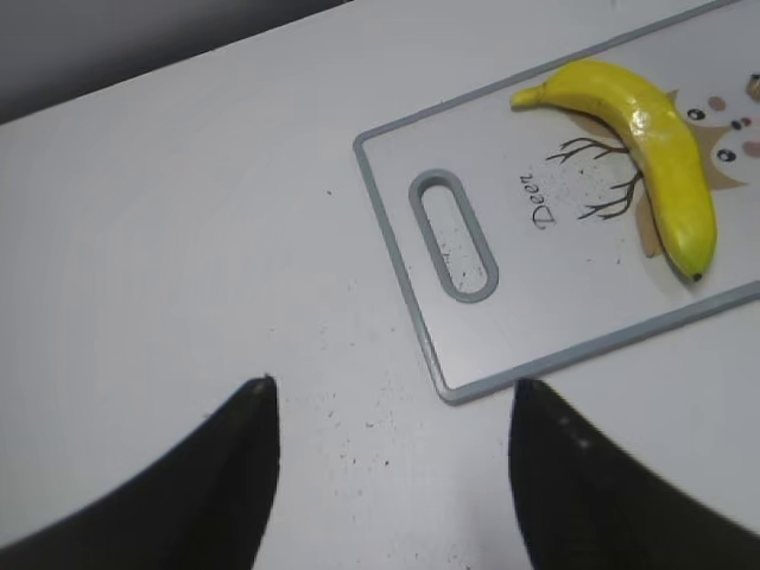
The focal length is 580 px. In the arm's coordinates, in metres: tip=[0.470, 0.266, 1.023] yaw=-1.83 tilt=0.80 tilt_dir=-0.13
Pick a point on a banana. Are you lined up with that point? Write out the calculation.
Banana: pixel (602, 89)
Where the gripper would land if lowered straight down: (442, 500)
Offset right in the image ≈ 0.119 m
Offset up in the image ≈ 0.264 m
Image right, in the arm's axes = (cos(yaw), sin(yaw)) = (cos(-1.83), sin(-1.83)) = (-0.256, -0.967)
Image up, in the arm's axes = (-sin(yaw), cos(yaw)) = (0.967, -0.256)
Move = offset right × image right + offset up × image up = 0.119 × (-0.256, -0.967) + 0.264 × (0.967, -0.256) = (0.225, -0.183) m
New position = tip + move = (0.470, 0.266) + (0.225, -0.183) = (0.695, 0.083) m
Length of the move = √(0.225² + (-0.183)²) = 0.290 m
Lined up (within 0.02 m)? 0.290 ≥ 0.02, so no
